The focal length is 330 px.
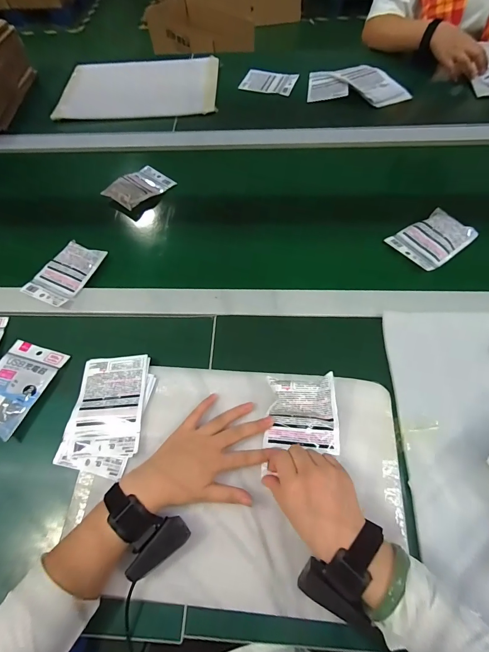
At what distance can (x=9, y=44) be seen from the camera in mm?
832

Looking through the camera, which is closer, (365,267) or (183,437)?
(183,437)

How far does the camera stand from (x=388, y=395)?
0.451 meters

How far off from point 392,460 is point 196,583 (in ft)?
0.900

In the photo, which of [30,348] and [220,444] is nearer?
[220,444]

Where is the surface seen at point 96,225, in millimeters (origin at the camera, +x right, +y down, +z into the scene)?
(-428, -290, 952)

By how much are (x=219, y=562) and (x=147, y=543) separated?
8.9 centimetres

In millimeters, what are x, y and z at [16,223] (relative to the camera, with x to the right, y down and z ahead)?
(-563, -254, 815)

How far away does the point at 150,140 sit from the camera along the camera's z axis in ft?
2.596

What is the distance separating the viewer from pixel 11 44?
2.758 feet

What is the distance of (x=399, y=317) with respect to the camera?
0.504 metres

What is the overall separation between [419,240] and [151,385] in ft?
1.700

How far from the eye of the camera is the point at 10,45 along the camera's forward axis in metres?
0.832

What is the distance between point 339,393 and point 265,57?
1217 mm

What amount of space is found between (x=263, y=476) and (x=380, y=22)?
3.930 feet

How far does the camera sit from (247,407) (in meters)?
0.450

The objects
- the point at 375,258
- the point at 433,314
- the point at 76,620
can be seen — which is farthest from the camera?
the point at 375,258

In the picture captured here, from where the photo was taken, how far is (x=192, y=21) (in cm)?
202.7

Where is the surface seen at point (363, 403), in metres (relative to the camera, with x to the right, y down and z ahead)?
(0.165, 0.107, 0.458)

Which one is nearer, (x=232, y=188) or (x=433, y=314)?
(x=433, y=314)

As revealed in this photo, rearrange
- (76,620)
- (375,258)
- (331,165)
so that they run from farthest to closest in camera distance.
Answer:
(331,165)
(375,258)
(76,620)

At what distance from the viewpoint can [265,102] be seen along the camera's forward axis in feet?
2.718

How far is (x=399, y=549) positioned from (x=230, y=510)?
18.6cm
